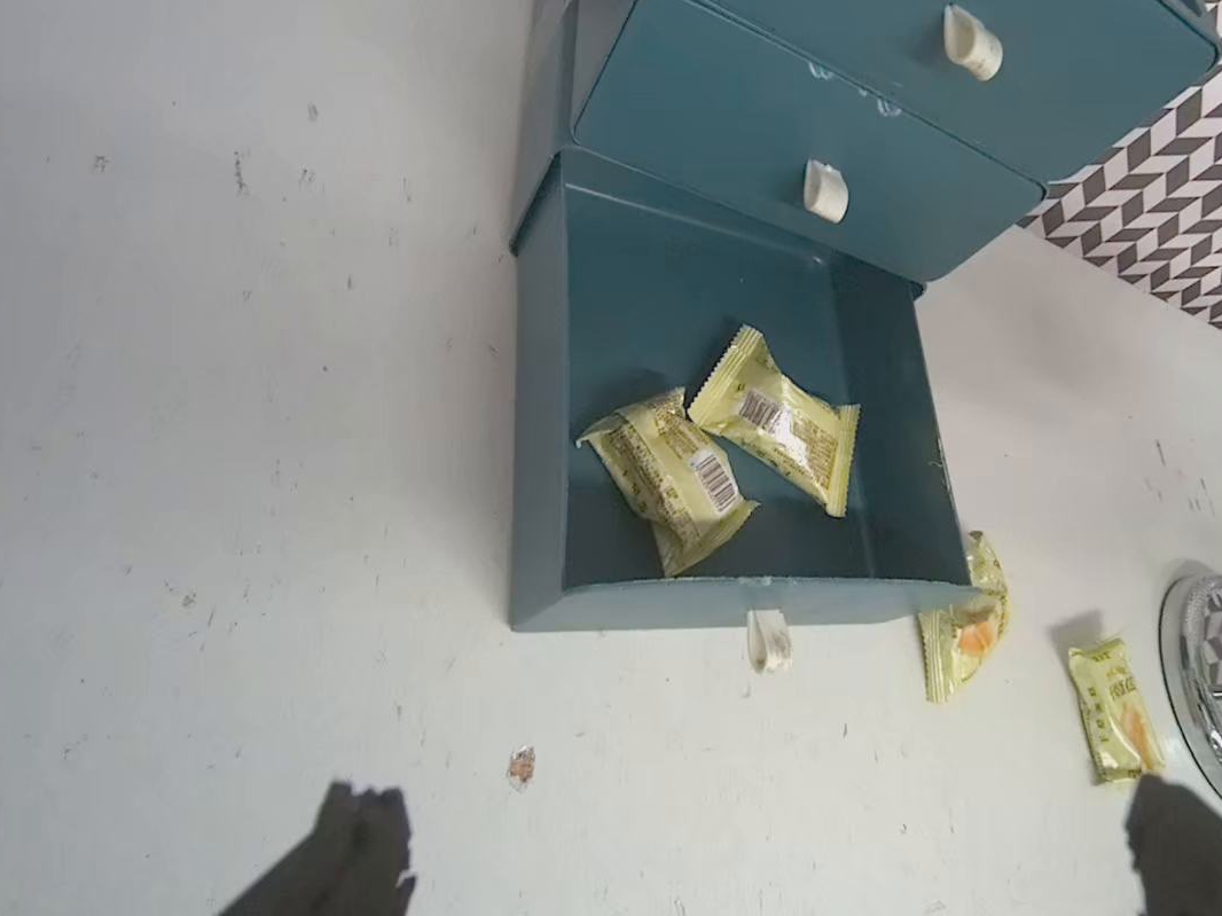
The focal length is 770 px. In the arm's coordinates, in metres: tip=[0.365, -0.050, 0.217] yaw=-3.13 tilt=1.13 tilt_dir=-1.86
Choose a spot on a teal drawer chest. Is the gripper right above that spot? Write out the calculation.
Teal drawer chest: at (867, 7)
Going straight down, the gripper lands at: (372, 852)
Error right in the image ≈ 0.064 m
Error up in the image ≈ 0.214 m
Image right, in the arm's axes = (cos(yaw), sin(yaw)) = (cos(-3.13), sin(-3.13)) = (-1.000, -0.012)
Image up, in the arm's axes = (-sin(yaw), cos(yaw)) = (0.012, -1.000)
Move = error right × image right + error up × image up = 0.064 × (-1.000, -0.012) + 0.214 × (0.012, -1.000) = (-0.061, -0.215) m
New position = tip + move = (0.365, -0.050) + (-0.061, -0.215) = (0.304, -0.265) m
Length of the move = √((-0.061)² + (-0.215)²) = 0.223 m
Lined up (within 0.02 m)? 0.223 ≥ 0.02, so no
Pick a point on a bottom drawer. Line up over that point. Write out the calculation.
Bottom drawer: at (645, 269)
Going straight down, the gripper lands at: (372, 852)
Error right in the image ≈ 0.078 m
Error up in the image ≈ 0.242 m
Image right, in the arm's axes = (cos(yaw), sin(yaw)) = (cos(-3.13), sin(-3.13)) = (-1.000, -0.012)
Image up, in the arm's axes = (-sin(yaw), cos(yaw)) = (0.012, -1.000)
Move = error right × image right + error up × image up = 0.078 × (-1.000, -0.012) + 0.242 × (0.012, -1.000) = (-0.075, -0.243) m
New position = tip + move = (0.365, -0.050) + (-0.075, -0.243) = (0.290, -0.293) m
Length of the move = √((-0.075)² + (-0.243)²) = 0.254 m
Lined up before the move (within 0.02 m)? 0.254 ≥ 0.02, so no
